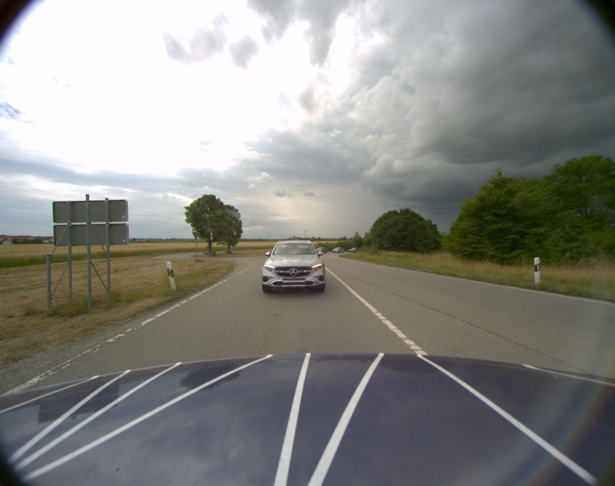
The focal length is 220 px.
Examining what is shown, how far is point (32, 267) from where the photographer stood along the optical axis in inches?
632

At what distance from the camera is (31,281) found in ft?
33.4

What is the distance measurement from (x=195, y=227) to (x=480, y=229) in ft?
98.6

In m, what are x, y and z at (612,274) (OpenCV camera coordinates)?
(10.19, 0.97, 7.26)

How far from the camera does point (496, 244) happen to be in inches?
658

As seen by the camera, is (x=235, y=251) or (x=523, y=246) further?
(x=235, y=251)

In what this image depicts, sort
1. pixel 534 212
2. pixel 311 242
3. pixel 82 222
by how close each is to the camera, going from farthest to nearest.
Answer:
pixel 311 242 > pixel 534 212 > pixel 82 222

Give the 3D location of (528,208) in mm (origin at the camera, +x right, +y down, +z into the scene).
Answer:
(14261, -2410, 13978)

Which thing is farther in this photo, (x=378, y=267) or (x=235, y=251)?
(x=235, y=251)

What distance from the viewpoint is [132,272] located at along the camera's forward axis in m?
13.9

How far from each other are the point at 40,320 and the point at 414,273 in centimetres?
1420

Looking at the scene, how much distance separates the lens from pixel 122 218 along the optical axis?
5837 millimetres

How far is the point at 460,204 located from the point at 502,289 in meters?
12.5

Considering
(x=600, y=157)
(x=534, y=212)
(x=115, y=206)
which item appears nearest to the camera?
(x=115, y=206)

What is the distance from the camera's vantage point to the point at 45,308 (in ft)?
19.2

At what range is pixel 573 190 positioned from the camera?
51.6 feet

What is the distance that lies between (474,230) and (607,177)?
1121cm

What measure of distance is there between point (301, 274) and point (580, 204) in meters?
22.1

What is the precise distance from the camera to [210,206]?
29.1m

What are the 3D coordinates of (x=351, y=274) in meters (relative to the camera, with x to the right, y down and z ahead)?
(2.24, 1.54, 11.37)

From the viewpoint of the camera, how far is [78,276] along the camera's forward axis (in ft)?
39.6

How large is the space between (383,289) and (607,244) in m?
14.1
